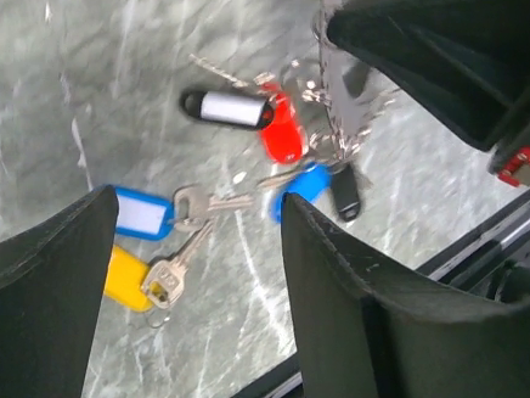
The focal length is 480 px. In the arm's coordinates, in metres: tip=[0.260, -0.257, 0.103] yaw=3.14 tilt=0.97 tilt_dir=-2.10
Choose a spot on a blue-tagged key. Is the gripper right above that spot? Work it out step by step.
Blue-tagged key: at (146, 216)
Spot straight below the gripper: (90, 165)
Offset right in the image ≈ 0.027 m
Offset up in the image ≈ -0.027 m
Image right, in the arm's axes = (cos(yaw), sin(yaw)) = (cos(3.14), sin(3.14)) = (-1.000, 0.002)
Image up, in the arm's axes = (-sin(yaw), cos(yaw)) = (-0.002, -1.000)
Move = offset right × image right + offset up × image up = 0.027 × (-1.000, 0.002) + (-0.027) × (-0.002, -1.000) = (-0.027, 0.027) m
New position = tip + move = (0.260, -0.257) + (-0.027, 0.027) = (0.233, -0.230) m
Length of the move = √((-0.027)² + 0.027²) = 0.038 m
Lined up (within 0.02 m)? 0.038 ≥ 0.02, so no
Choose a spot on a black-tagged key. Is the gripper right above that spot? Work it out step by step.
Black-tagged key: at (345, 194)
Spot straight below the gripper: (90, 165)
Offset right in the image ≈ 0.174 m
Offset up in the image ≈ -0.032 m
Image right, in the arm's axes = (cos(yaw), sin(yaw)) = (cos(3.14), sin(3.14)) = (-1.000, 0.002)
Image up, in the arm's axes = (-sin(yaw), cos(yaw)) = (-0.002, -1.000)
Move = offset right × image right + offset up × image up = 0.174 × (-1.000, 0.002) + (-0.032) × (-0.002, -1.000) = (-0.174, 0.032) m
New position = tip + move = (0.260, -0.257) + (-0.174, 0.032) = (0.086, -0.225) m
Length of the move = √((-0.174)² + 0.032²) = 0.177 m
Lined up (within 0.02 m)? 0.177 ≥ 0.02, so no
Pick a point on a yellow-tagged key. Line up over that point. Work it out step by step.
Yellow-tagged key: at (127, 273)
Spot straight below the gripper: (90, 165)
Offset right in the image ≈ 0.016 m
Offset up in the image ≈ -0.055 m
Image right, in the arm's axes = (cos(yaw), sin(yaw)) = (cos(3.14), sin(3.14)) = (-1.000, 0.002)
Image up, in the arm's axes = (-sin(yaw), cos(yaw)) = (-0.002, -1.000)
Move = offset right × image right + offset up × image up = 0.016 × (-1.000, 0.002) + (-0.055) × (-0.002, -1.000) = (-0.016, 0.055) m
New position = tip + move = (0.260, -0.257) + (-0.016, 0.055) = (0.244, -0.202) m
Length of the move = √((-0.016)² + 0.055²) = 0.057 m
Lined up before moving (within 0.02 m)? 0.057 ≥ 0.02, so no
